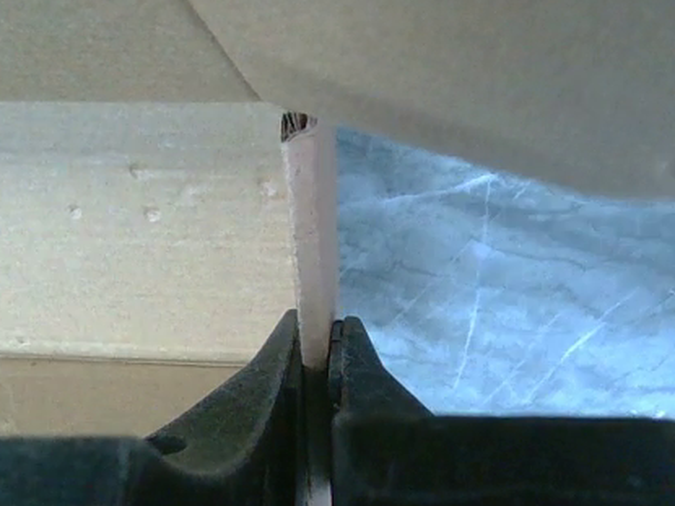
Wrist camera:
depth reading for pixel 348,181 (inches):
7
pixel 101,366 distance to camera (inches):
7
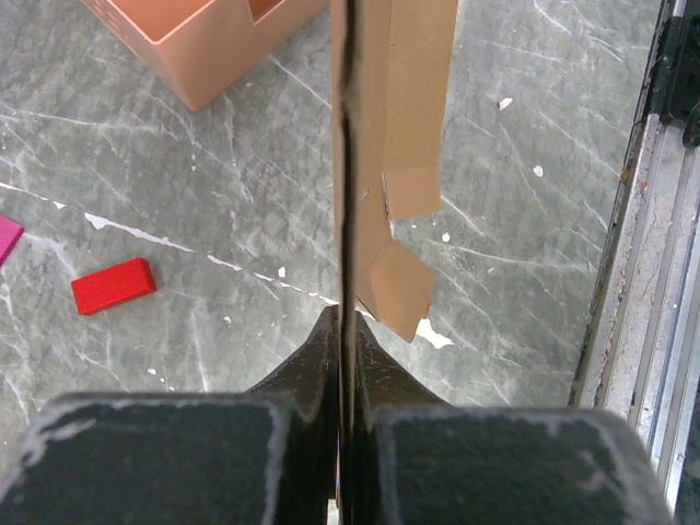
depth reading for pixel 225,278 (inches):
14
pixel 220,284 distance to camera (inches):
14
